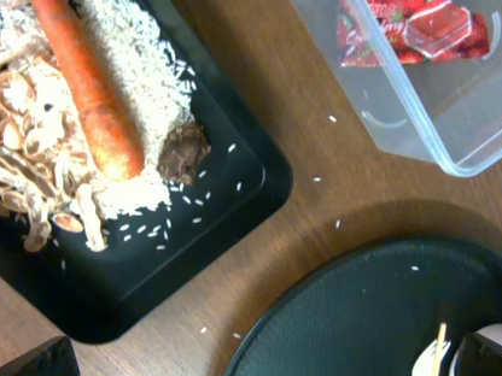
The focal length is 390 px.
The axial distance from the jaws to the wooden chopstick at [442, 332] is 223 mm.
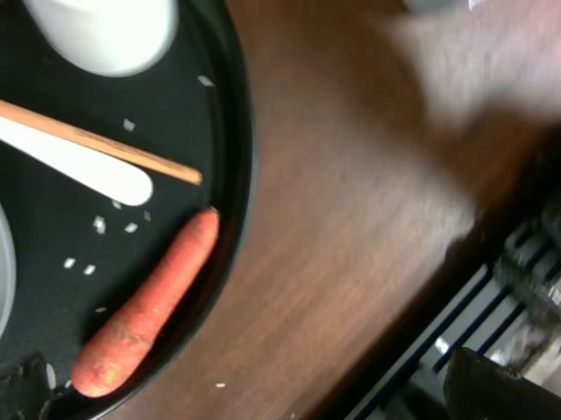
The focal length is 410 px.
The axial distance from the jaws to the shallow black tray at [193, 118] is 179 mm.
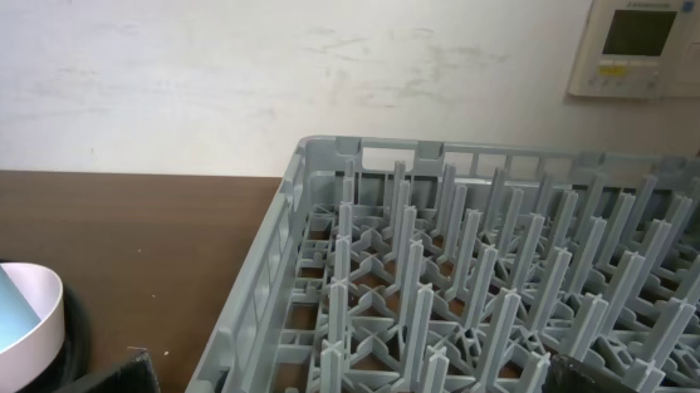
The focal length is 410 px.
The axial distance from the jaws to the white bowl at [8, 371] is 127 mm.
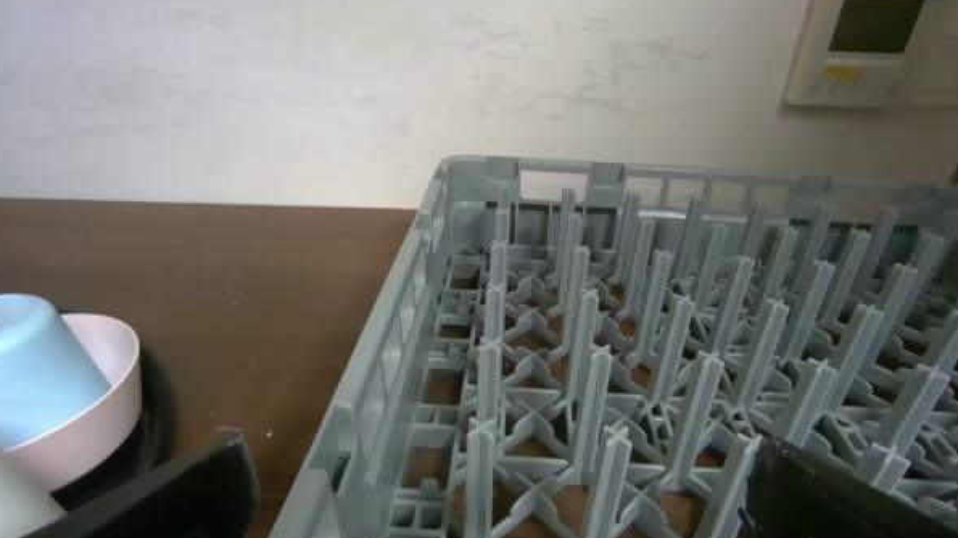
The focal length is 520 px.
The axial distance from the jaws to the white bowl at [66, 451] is 128 mm.
